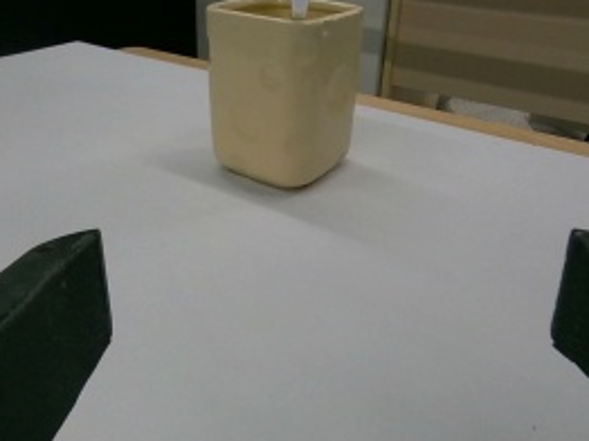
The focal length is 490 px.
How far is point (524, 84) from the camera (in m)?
1.353
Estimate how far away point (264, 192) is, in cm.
32.6
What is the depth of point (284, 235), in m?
0.283
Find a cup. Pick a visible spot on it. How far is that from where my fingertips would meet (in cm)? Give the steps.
Where the fingertips would meet: pixel (325, 246), depth ≈ 11.2 cm
Cup: pixel (286, 86), depth ≈ 28.5 cm
Forward = object depth − fingertip depth = 28.5 − 11.2 = 17.3 cm
Right of the fingertips ≈ -0.9 cm
Down from the fingertips ≈ -8.3 cm
Straight-line distance = √(forward² + right² + down²) = √(17.3² + (-0.9)² + (-8.3)²) = 19.2 cm
